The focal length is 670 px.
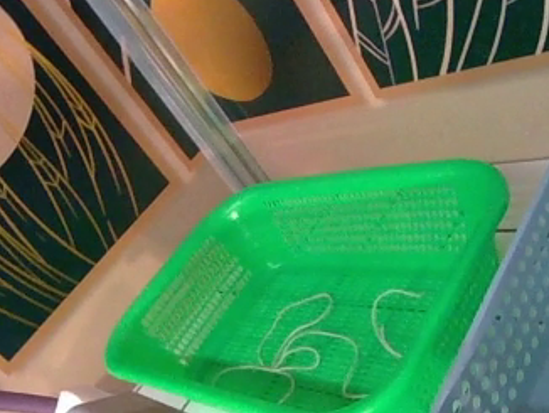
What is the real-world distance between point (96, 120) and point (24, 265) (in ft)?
0.65

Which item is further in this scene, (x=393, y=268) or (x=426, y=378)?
(x=393, y=268)

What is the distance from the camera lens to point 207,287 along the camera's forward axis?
736mm

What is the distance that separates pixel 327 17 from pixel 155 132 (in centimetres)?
29.5

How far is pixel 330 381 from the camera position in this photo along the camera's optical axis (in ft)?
1.88

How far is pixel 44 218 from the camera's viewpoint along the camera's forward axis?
0.78 meters

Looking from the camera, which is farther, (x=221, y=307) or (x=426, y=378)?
(x=221, y=307)

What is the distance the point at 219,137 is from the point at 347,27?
0.29m

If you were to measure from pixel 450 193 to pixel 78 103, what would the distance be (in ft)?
1.55

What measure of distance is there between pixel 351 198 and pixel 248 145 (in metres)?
0.31

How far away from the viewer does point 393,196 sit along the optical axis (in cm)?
60.8

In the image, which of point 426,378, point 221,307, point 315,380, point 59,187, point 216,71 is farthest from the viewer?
point 216,71

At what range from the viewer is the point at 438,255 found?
605 millimetres

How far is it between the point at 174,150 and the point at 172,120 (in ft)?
0.13

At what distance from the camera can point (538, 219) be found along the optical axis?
1.581 ft

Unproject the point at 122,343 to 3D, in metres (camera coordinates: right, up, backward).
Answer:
(-0.154, -0.137, -0.657)

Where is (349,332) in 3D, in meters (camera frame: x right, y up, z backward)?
(0.069, -0.117, -0.611)

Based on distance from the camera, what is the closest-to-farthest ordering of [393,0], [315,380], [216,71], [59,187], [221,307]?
[315,380] < [393,0] < [221,307] < [59,187] < [216,71]

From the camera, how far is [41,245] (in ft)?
2.54

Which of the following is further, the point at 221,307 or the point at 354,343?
the point at 221,307

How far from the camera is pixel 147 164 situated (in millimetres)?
871

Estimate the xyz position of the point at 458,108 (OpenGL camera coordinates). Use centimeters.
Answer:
(18.3, 9.6, -67.9)

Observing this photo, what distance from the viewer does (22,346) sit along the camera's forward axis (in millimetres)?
752
